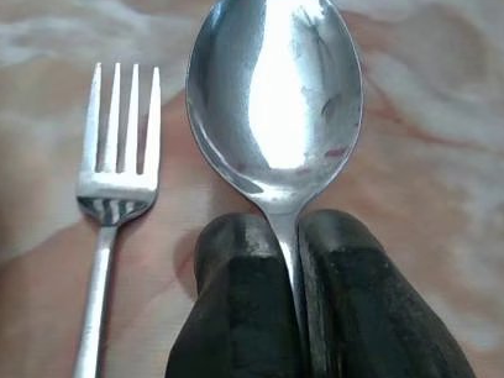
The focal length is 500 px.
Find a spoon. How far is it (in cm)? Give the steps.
Location: (274, 83)
Edges: (197, 140), (338, 174)
Size in pixels = √((338 - 197)² + (174 - 140)²) = 145 px
Actual size ≈ 3.5 cm
Distance from the camera = focal length · actual size / size in pixels = 500 · 3.5 / 145 = 12.1 cm
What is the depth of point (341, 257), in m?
0.075
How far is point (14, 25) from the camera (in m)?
0.190
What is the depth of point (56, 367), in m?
0.113
